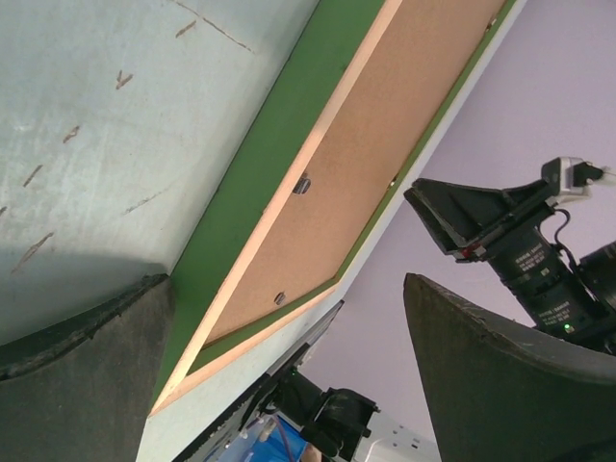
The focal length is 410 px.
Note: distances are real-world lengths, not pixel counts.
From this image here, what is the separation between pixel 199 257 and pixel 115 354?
1.96 inches

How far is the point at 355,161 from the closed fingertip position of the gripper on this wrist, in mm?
151

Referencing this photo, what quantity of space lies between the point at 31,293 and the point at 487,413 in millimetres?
107

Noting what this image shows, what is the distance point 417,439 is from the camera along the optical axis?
0.572m

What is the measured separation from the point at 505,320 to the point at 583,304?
361 millimetres

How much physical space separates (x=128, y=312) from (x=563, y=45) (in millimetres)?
848

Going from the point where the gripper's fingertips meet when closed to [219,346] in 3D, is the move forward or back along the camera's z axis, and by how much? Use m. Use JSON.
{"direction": "forward", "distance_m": 0.065}

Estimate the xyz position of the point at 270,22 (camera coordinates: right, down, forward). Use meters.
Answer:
(-0.011, -0.060, 0.119)

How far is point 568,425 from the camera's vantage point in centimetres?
6.4

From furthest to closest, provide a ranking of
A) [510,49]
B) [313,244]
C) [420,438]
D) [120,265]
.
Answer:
[510,49], [420,438], [313,244], [120,265]

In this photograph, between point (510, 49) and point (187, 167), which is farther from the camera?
point (510, 49)

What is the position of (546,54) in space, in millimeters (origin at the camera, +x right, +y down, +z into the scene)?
(410, -305, 732)

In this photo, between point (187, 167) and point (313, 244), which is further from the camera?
point (313, 244)

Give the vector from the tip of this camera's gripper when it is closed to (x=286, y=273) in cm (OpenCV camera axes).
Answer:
(-0.6, 1.0, 12.8)

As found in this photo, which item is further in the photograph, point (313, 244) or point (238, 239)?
point (313, 244)

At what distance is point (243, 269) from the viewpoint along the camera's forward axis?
15.2cm

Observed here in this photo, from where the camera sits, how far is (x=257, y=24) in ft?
0.372

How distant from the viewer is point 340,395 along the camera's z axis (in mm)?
612

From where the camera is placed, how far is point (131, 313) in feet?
0.373

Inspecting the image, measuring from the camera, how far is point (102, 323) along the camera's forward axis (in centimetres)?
9.6

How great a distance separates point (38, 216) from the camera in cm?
8.4

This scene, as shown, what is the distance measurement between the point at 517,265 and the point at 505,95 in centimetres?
47.7

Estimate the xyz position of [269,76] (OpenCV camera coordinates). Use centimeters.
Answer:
(-1.3, -5.0, 13.4)

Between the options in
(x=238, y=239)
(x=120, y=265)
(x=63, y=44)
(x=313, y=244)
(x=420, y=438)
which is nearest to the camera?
(x=63, y=44)

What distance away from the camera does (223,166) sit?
5.55 inches

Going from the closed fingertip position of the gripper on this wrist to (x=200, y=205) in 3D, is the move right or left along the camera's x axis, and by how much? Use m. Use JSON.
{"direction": "left", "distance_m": 0.028}

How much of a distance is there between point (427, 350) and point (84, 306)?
10.2 centimetres
